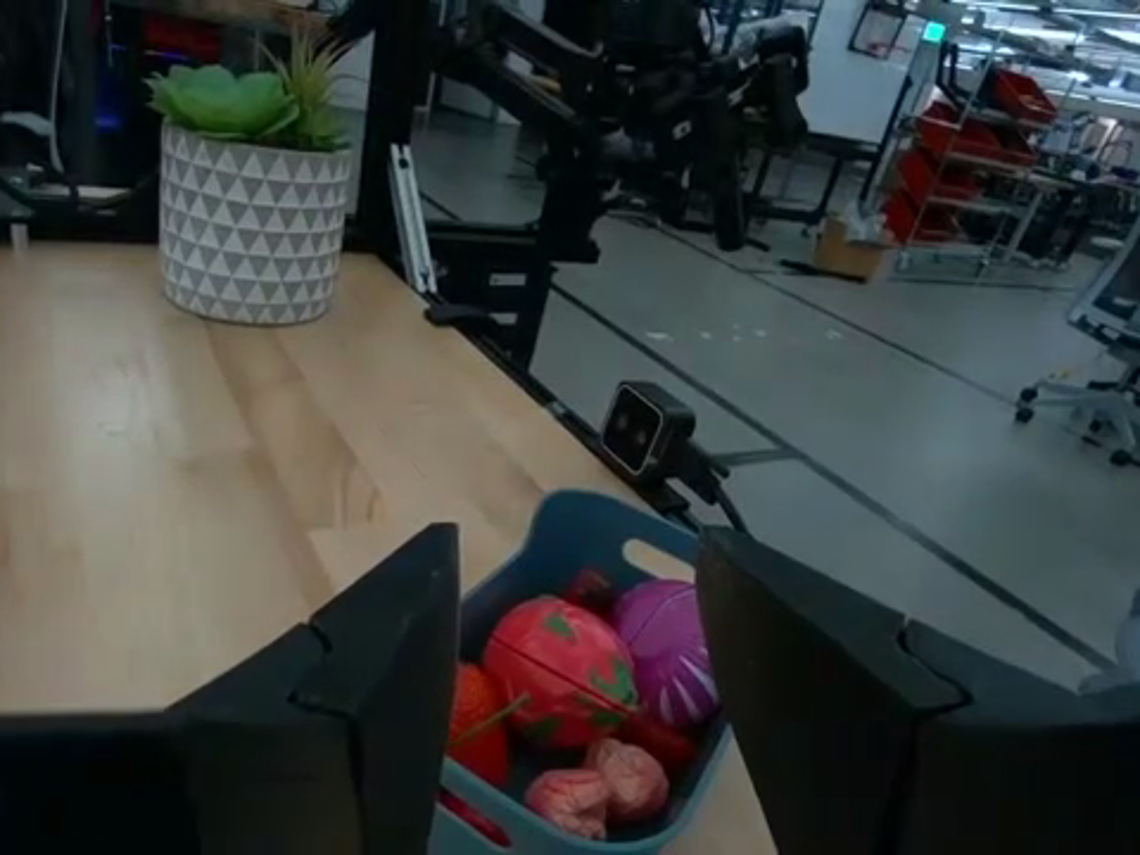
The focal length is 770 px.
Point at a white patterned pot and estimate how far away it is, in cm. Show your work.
Position in the image: (255, 200)
Edges: (160, 218), (341, 238)
Size in pixels = sqrt((341 - 160)**2 + (238 - 218)**2) = 182 px
True size ~ 12.5 cm
Distance = focal length * true size / size in pixels = 770 * 12.5 / 182 = 52.9 cm
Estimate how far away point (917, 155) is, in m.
4.193
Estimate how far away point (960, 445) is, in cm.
286.0
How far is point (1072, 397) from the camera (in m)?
3.246
